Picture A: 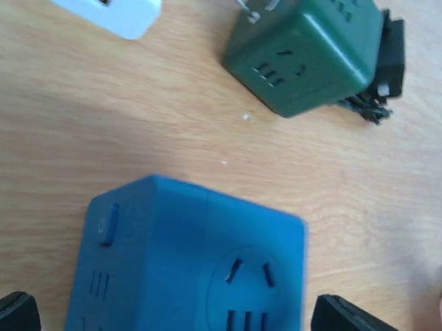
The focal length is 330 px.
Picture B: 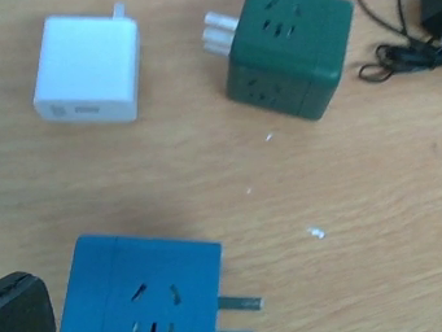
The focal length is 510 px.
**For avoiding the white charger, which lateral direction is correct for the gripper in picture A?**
right

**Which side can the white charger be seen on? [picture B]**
left

